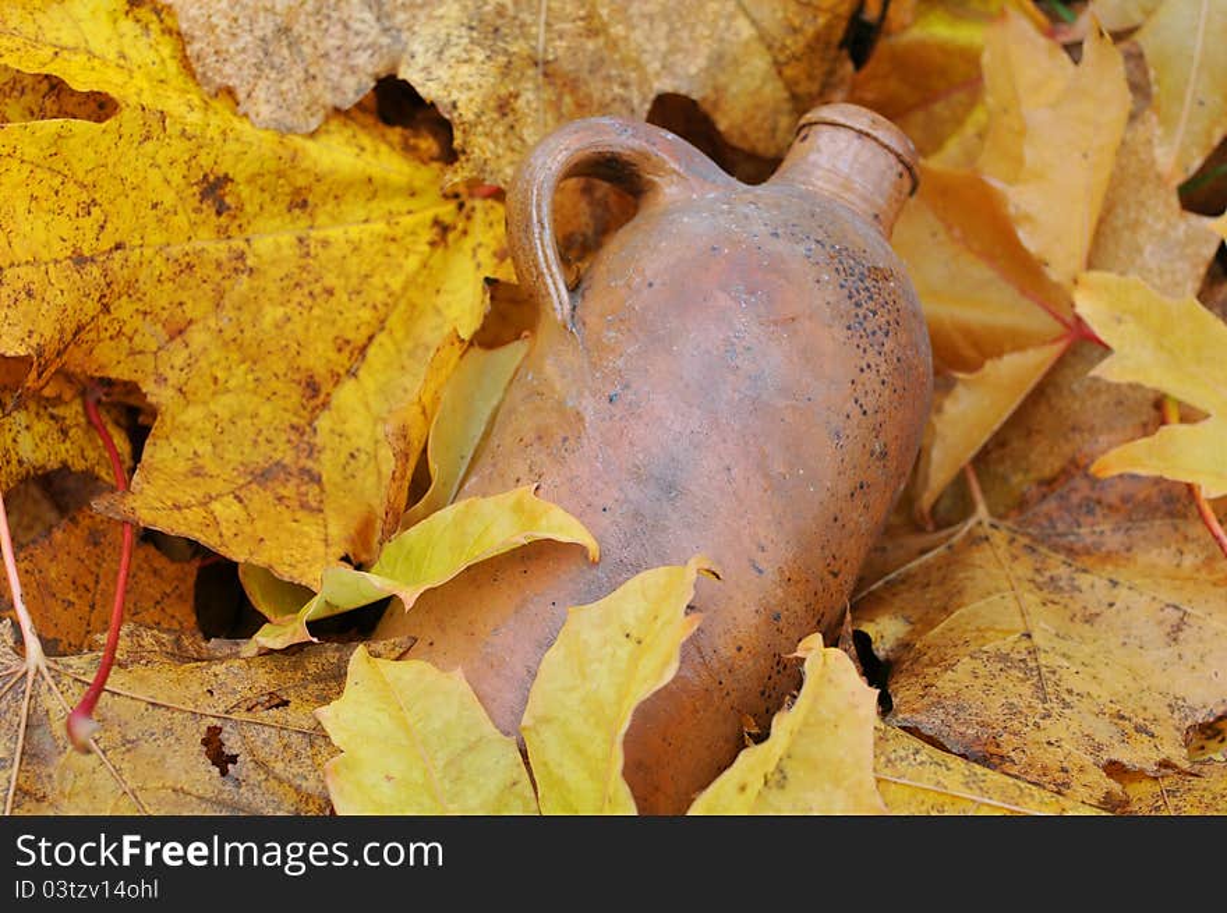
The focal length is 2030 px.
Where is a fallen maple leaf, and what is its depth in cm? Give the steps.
Position in the image: (1032, 230)
Opposite edges: (927, 510), (1103, 38)
Span in pixels = √((1103 − 927)² + (510 − 38)²) = 504 px
Actual span ≈ 15.1 cm
Depth = focal length × actual span / span in pixels = 2030 × 15.1 / 504 = 60.8 cm
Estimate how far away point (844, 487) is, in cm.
49.7
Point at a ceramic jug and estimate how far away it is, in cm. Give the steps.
Position in the image: (702, 423)
Opposite edges: (640, 807), (813, 110)
Span in pixels = √((813 − 640)² + (807 − 110)²) = 718 px
Actual span ≈ 17.4 cm
Depth = focal length × actual span / span in pixels = 2030 × 17.4 / 718 = 49.2 cm
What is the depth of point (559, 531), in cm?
47.1
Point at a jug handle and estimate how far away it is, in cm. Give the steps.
Position in the image: (597, 159)
Opposite edges: (511, 246), (678, 137)
Span in pixels = √((678 − 511)² + (246 − 137)²) = 199 px
Actual span ≈ 5.0 cm
Depth = focal length × actual span / span in pixels = 2030 × 5.0 / 199 = 51.0 cm
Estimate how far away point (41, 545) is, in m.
0.550
